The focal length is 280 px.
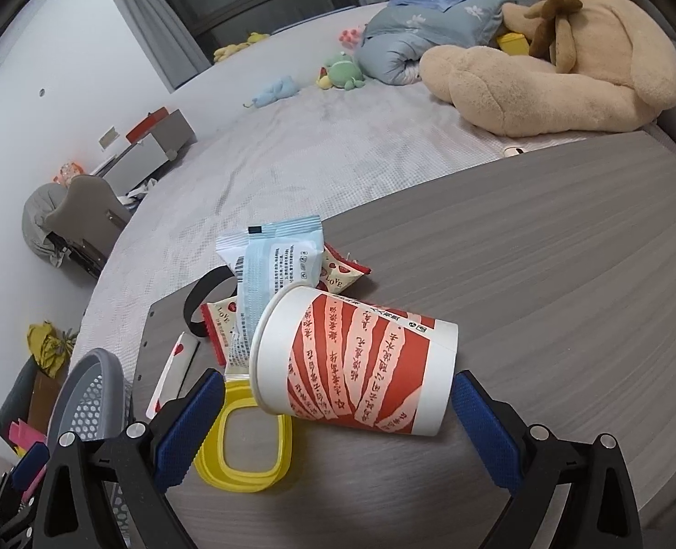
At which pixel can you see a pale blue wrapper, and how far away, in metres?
[274,274], 0.153 metres

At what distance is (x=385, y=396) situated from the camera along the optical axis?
9.8cm

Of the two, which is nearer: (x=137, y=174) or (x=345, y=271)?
(x=345, y=271)

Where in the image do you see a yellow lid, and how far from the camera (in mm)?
[246, 450], 148 mm

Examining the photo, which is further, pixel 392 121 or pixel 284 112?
pixel 284 112

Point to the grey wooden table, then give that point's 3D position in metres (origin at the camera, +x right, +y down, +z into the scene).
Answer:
(546, 269), at (0.140, -0.006, 0.152)

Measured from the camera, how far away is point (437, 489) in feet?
0.335

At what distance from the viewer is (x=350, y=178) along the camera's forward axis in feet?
1.630

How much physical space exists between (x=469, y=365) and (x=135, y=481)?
0.510 feet

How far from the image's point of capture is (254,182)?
635 millimetres

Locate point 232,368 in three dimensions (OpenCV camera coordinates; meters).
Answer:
(-0.070, 0.061, 0.170)

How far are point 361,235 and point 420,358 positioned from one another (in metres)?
0.147

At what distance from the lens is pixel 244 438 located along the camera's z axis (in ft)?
0.504

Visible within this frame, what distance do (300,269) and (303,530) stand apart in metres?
0.151

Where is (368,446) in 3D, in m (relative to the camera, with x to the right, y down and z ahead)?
(0.016, 0.091, 0.129)

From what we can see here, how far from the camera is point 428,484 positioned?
10.6 centimetres

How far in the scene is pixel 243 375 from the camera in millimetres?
172

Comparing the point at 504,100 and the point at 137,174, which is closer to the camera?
the point at 504,100

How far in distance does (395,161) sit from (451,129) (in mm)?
175

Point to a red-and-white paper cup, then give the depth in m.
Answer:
(357, 367), 0.102 m

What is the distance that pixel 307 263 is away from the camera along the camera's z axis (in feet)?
0.530
